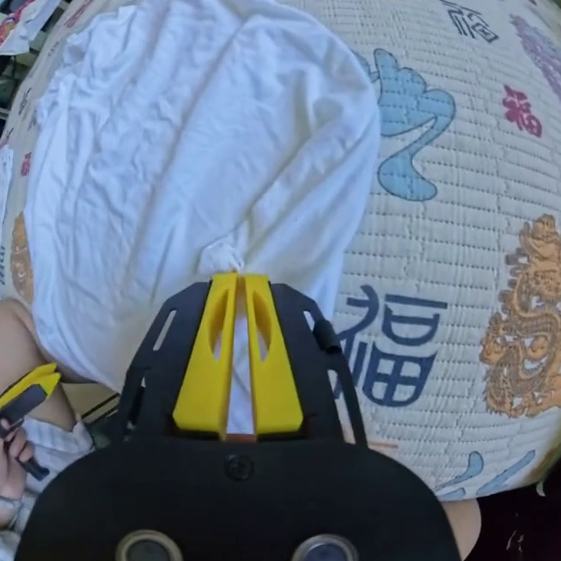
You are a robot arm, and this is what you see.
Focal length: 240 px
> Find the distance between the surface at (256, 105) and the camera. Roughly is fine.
15 cm
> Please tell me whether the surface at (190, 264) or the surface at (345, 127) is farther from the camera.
the surface at (190, 264)
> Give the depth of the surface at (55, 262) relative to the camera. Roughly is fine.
21 cm
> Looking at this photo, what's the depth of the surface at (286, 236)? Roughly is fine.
15 cm
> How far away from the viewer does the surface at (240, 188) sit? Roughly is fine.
16 cm
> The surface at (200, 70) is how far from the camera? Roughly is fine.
15 cm
